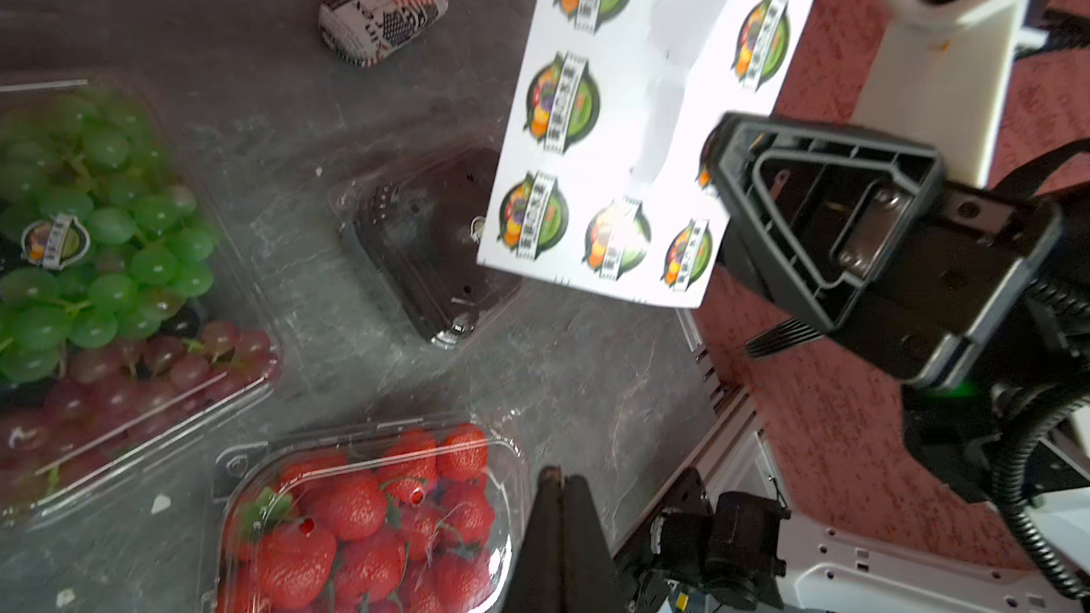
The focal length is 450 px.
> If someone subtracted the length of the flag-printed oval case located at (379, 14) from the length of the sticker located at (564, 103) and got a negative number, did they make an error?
No
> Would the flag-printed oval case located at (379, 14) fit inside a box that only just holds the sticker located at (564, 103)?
No
